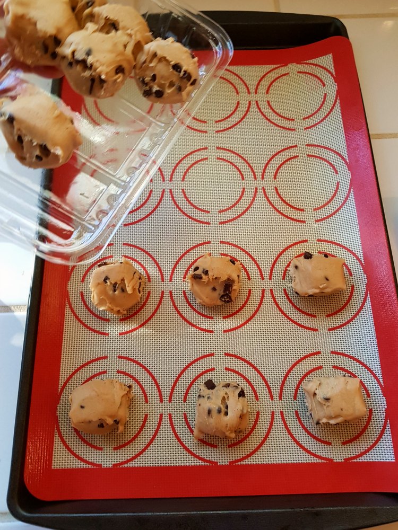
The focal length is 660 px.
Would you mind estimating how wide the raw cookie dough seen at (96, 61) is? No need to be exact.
49 millimeters.
